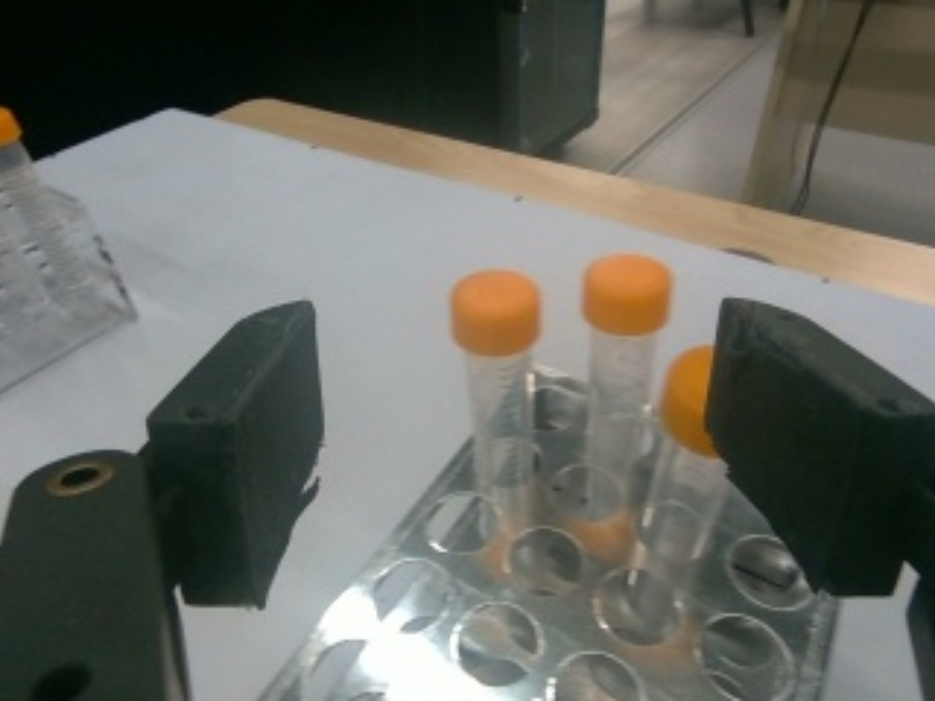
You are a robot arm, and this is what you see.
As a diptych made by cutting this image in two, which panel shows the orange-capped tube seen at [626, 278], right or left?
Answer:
right
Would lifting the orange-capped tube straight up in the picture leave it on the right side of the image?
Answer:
yes
